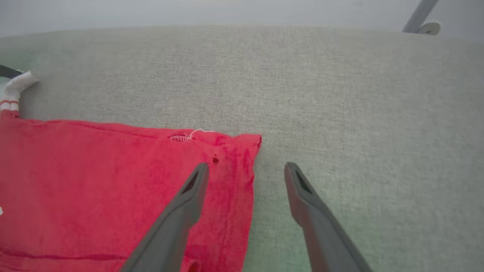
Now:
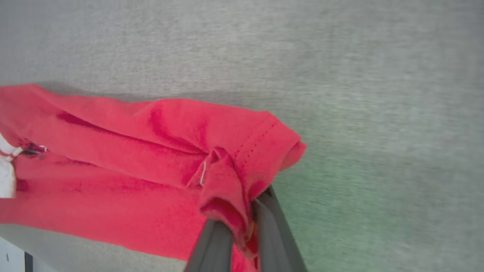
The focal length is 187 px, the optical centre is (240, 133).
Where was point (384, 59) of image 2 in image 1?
[380, 211]
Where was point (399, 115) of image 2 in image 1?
[399, 261]
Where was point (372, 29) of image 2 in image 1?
[368, 186]
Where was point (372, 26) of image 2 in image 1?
[368, 184]
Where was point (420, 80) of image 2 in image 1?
[408, 231]
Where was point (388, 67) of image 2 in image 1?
[384, 218]
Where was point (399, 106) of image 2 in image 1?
[398, 253]
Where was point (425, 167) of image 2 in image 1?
out of view
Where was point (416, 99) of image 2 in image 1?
[408, 247]
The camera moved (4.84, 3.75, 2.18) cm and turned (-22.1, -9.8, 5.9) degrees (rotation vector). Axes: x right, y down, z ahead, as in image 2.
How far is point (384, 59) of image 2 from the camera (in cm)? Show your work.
Same point in image 1: (380, 211)
Lens distortion: small
Without the rotation = (380, 211) rotated by (22.1, 9.8, -5.9) degrees = (429, 123)
Disparity in y = 123 - 59 = 64 px
Pixels from centre = 123 - 133 = -10 px
Depth = (focal length * move down - pixels from centre * move ahead) / disparity = (187 * 3.75 - (-10) * 2.18) / 64 = (701.25 - (-21.8)) / 64 = 723.05 / 64 = 11.3 cm
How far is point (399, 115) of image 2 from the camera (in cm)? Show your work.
Same point in image 1: (399, 261)
Lens distortion: too large to triangulate
Estimated depth ~ 10.2 cm
